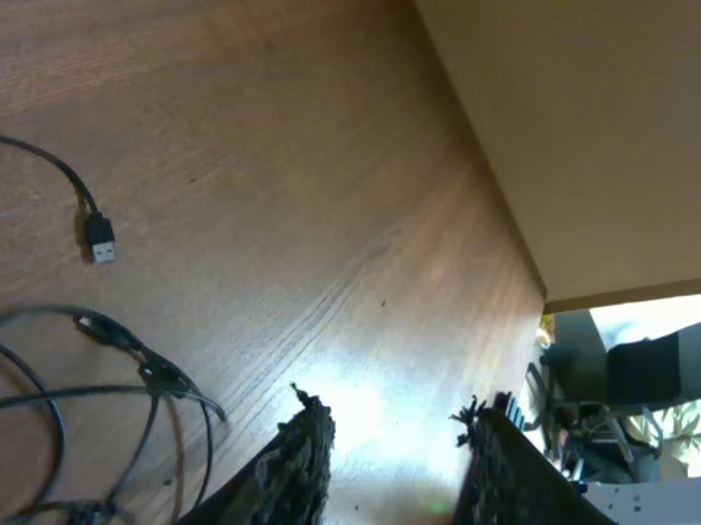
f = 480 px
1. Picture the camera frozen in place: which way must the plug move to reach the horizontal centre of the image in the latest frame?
right
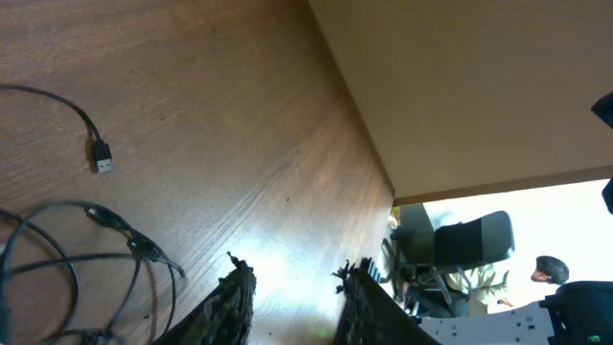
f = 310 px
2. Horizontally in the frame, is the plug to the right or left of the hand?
left
